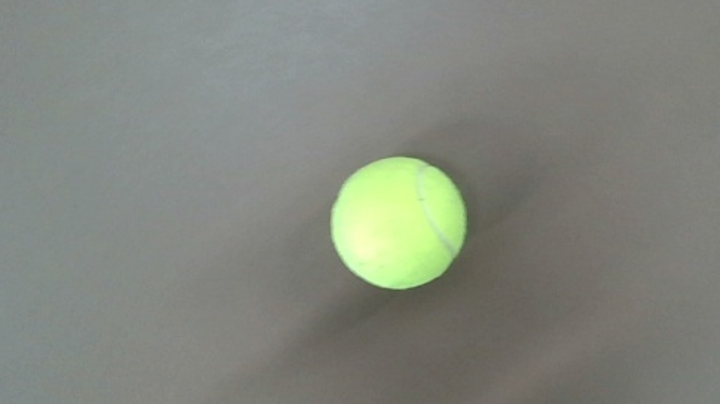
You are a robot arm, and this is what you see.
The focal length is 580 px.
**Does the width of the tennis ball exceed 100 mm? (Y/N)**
N

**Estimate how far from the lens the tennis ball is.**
Roughly 266 mm

